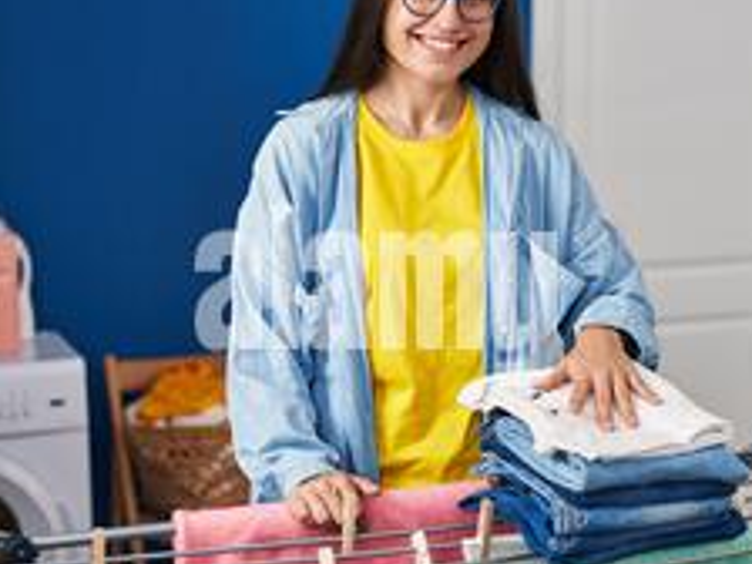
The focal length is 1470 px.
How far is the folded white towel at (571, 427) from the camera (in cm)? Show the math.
Endpoints: (462, 393), (732, 434)
True size ≈ 27.2 cm
Size in the image = sqrt((732 - 462)^2 + (434 - 393)^2) = 273 px
Depth = focal length * true size / size in the image = 1470 * 27.2 / 273 = 146.5 cm
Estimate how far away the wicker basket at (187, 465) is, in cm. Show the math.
Endpoints: (131, 467), (240, 467)
True size ≈ 23.9 cm
Size in the image = 240 - 131 = 109 px
Depth = focal length * true size / size in the image = 1470 * 23.9 / 109 = 322.3 cm
